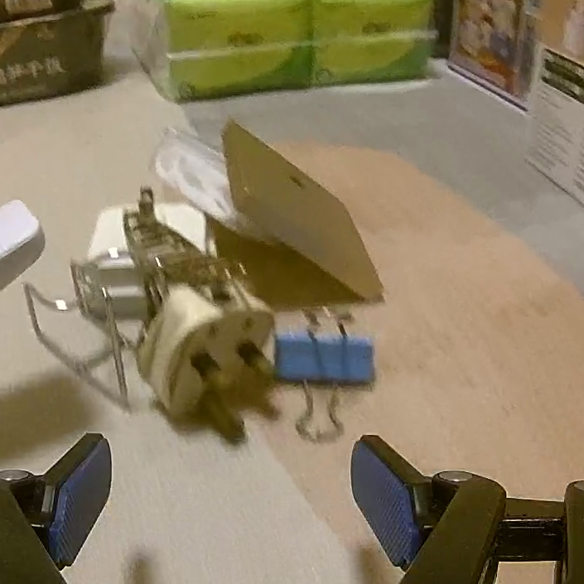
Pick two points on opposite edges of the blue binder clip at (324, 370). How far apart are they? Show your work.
Actual size ≈ 4.3 cm
Endpoints: (321, 330), (331, 439)
Apparent size = sqrt((331 - 321)^2 + (439 - 330)^2) = 109 px
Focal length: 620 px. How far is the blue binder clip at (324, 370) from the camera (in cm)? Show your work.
Depth = focal length * actual size / apparent size = 620 * 4.3 / 109 = 24.5 cm
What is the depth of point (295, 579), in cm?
17.9
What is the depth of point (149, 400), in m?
0.245
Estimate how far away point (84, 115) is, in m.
0.516
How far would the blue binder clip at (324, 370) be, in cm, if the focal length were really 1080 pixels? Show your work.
Depth = focal length * actual size / apparent size = 1080 * 4.3 / 109 = 42.6 cm
